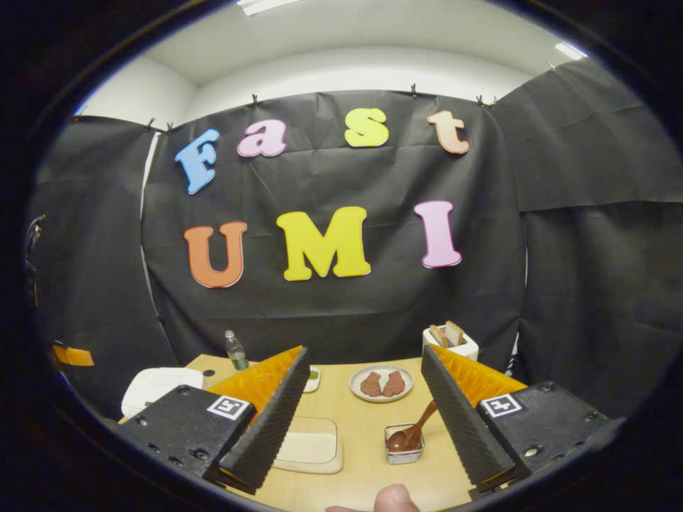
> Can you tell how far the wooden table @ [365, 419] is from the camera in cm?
44.9 cm.
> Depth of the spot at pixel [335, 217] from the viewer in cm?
91.5 cm.
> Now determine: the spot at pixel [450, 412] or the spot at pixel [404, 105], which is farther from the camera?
The spot at pixel [404, 105].
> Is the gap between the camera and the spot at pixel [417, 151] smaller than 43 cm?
No.
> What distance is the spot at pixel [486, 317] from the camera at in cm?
85.9 cm.
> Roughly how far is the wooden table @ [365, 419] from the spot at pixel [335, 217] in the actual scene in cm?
81.2 cm.
